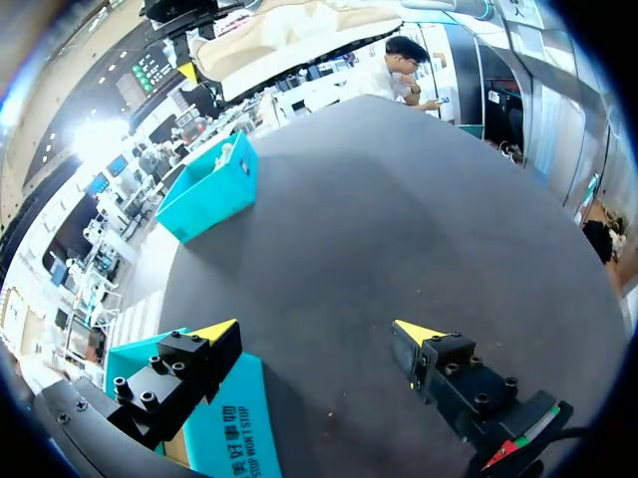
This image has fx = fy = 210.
<question>What's the range from the camera to pixel column 403, row 401?</question>
<answer>17.8 cm</answer>
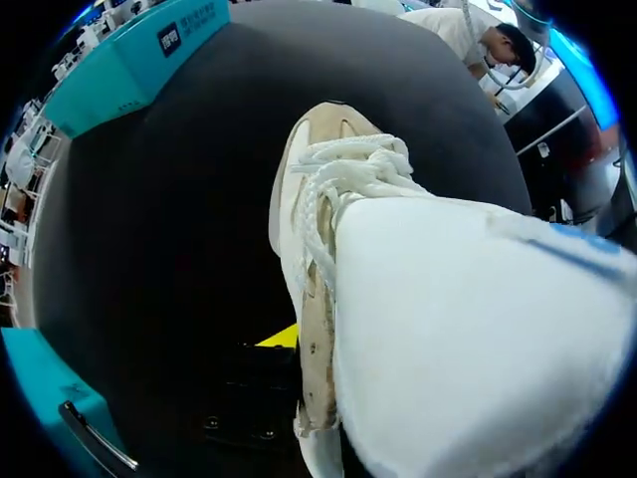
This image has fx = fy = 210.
<question>What's the range from the camera to pixel column 343, row 123?</question>
<answer>11.4 cm</answer>
